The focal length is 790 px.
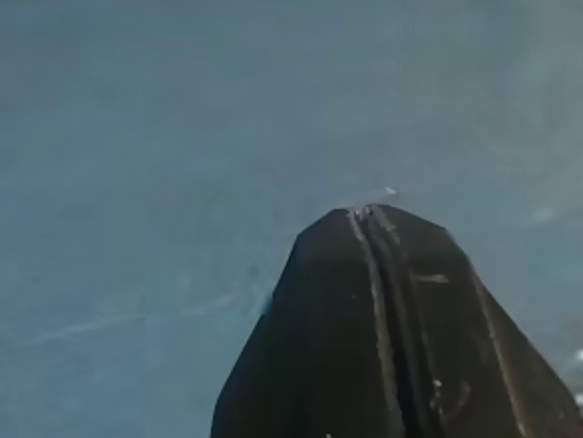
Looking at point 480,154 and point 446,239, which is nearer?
point 446,239

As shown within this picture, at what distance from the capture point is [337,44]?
394 millimetres

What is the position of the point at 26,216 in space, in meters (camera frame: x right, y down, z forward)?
(-0.084, -0.001, 0.247)

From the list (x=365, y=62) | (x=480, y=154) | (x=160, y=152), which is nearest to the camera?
(x=160, y=152)

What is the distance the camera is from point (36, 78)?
12.67 inches

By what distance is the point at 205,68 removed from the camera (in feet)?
1.16

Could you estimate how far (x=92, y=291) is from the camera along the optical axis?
0.22m

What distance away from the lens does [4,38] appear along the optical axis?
0.35 meters

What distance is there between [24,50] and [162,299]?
0.17m

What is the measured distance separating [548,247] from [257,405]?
224 mm

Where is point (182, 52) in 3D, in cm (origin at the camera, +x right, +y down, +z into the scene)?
(-5.2, -7.8, 36.2)

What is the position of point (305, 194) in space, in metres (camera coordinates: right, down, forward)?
(0.005, -0.009, 0.280)

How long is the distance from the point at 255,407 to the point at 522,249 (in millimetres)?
217

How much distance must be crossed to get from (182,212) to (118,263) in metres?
0.03

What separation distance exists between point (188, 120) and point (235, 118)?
0.79 inches

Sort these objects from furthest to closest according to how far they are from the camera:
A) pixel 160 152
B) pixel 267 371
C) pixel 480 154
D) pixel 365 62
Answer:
pixel 365 62 > pixel 480 154 > pixel 160 152 > pixel 267 371

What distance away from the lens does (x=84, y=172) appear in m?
0.27

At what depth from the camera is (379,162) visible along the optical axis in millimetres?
306

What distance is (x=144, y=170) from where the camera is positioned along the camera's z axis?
27.8 cm

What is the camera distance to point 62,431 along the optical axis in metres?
0.19

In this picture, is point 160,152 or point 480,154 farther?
point 480,154

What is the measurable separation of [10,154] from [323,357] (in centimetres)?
23.1
